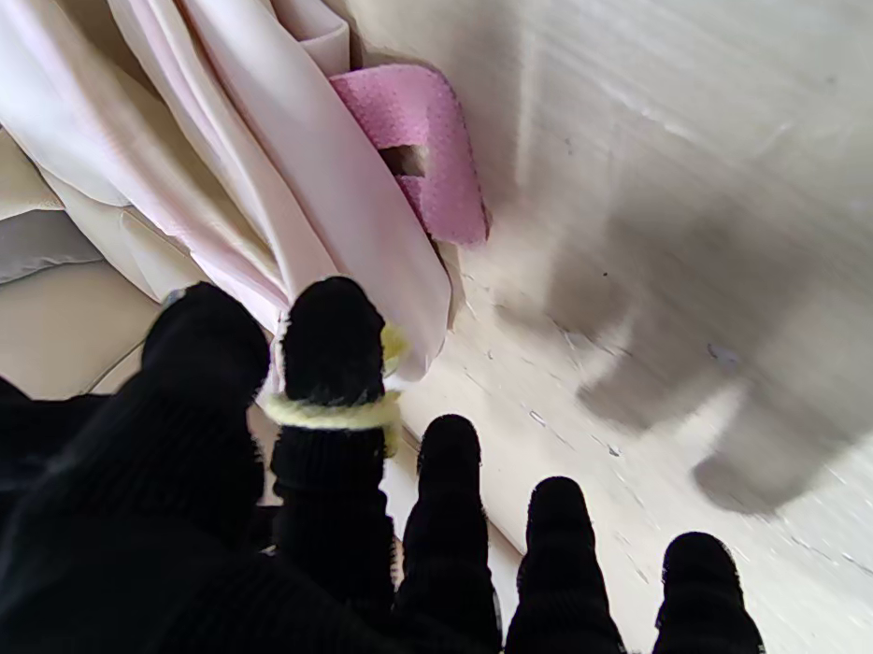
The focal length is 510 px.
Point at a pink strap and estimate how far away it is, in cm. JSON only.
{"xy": [432, 146], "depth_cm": 14.7}
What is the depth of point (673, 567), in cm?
11.8
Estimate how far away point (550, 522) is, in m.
0.12
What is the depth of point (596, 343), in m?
0.15
